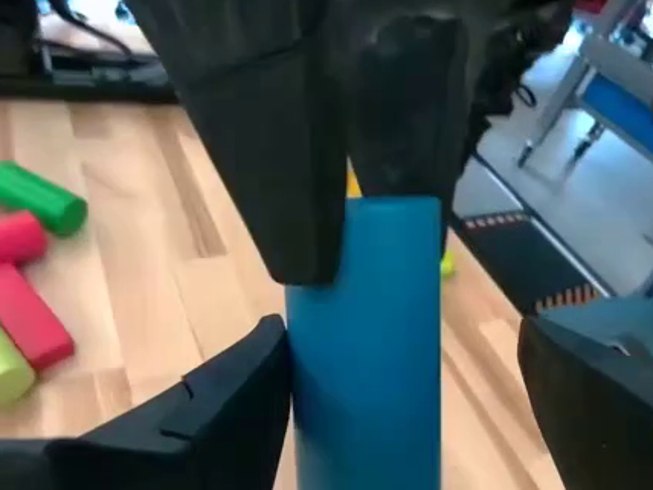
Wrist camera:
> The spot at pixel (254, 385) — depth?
7.7 cm
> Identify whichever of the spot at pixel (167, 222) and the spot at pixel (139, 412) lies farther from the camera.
the spot at pixel (167, 222)
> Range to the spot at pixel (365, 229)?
8.2 cm
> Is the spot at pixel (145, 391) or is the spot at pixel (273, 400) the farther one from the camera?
the spot at pixel (145, 391)
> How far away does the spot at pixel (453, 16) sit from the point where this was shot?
10.6 cm
